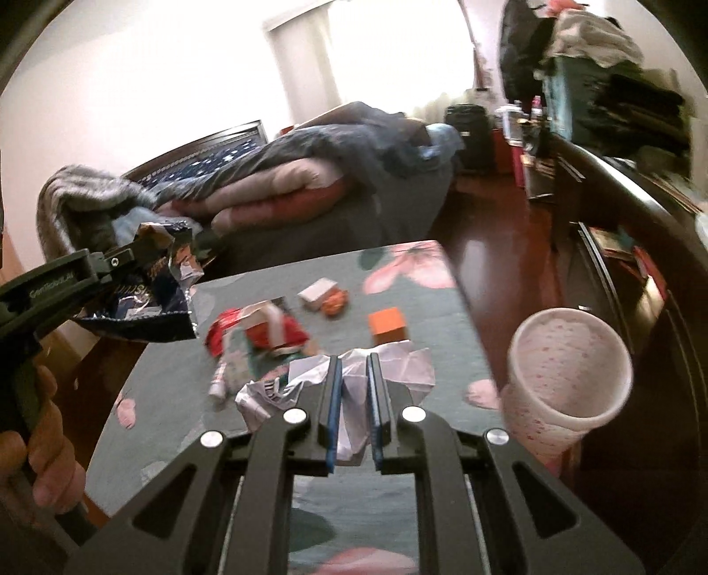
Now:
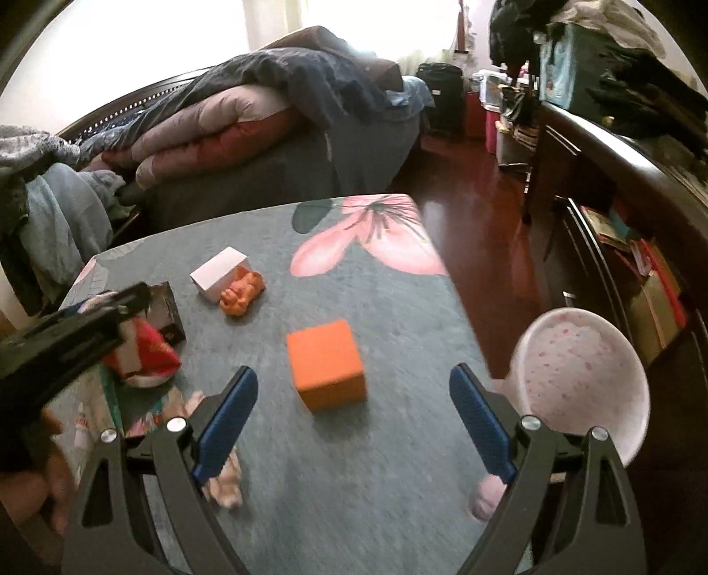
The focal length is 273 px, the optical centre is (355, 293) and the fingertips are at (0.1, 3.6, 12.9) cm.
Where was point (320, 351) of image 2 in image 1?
[385, 319]
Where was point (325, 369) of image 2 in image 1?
[388, 325]
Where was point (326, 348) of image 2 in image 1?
[388, 318]
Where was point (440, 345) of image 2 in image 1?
[449, 322]
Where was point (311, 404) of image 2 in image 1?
[382, 340]
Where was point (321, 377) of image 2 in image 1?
[386, 329]
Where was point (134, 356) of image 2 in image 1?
[281, 335]
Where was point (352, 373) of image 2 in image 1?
[400, 326]
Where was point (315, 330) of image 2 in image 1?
[382, 312]
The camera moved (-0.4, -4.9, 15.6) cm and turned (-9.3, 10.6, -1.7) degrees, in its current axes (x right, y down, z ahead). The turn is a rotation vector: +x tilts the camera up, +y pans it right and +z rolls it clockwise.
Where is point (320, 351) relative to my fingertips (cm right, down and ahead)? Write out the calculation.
Match in image 1: (385, 319)
Lens distortion: small
Corrected for the turn = (385, 319) rotated by (9.3, -10.6, 1.7) degrees = (334, 275)
Shift in y = 275 − 351 = -76 px
Pixels from centre = 275 − 293 = -18 px
Depth = (focal length × move down − pixels from centre × move ahead) ÷ shift = (273 × (-4.9) − (-18) × 15.6) ÷ (-76) = (-1337.7 − (-280.8)) ÷ (-76) = -1056.9 ÷ (-76) = 13.9 cm
Right of the camera = (x − centre x) × depth ÷ focal length = (320 − 355) × 13.9 ÷ 273 = -1.8 cm
Down from the camera = (y − centre y) × depth ÷ focal length = (351 − 293) × 13.9 ÷ 273 = 3.0 cm
Offset = (right, down, depth) − fingertips = (-1.8, 3.0, 13.9) − (0.1, 3.6, 12.9) = (-1.9, -0.6, 1.0) cm
Would the fingertips close on that exact spot? maybe
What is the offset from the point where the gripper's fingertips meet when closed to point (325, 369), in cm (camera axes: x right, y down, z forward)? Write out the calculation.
Match in image 1: (388, 325)
Lens distortion: small
Corrected for the turn = (388, 325) rotated by (9.3, -10.6, 1.7) degrees = (337, 281)
Shift in y = 281 − 369 = -88 px
Pixels from centre = 281 − 293 = -12 px
Depth = (focal length × move down − pixels from centre × move ahead) ÷ shift = (273 × (-4.9) − (-12) × 15.6) ÷ (-88) = (-1337.7 − (-187.2)) ÷ (-88) = -1150.5 ÷ (-88) = 13.1 cm
Right of the camera = (x − centre x) × depth ÷ focal length = (325 − 355) × 13.1 ÷ 273 = -1.4 cm
Down from the camera = (y − centre y) × depth ÷ focal length = (369 − 293) × 13.1 ÷ 273 = 3.6 cm
Offset = (right, down, depth) − fingertips = (-1.4, 3.6, 13.1) − (0.1, 3.6, 12.9) = (-1.5, 0.0, 0.2) cm
Would the fingertips close on that exact spot? yes
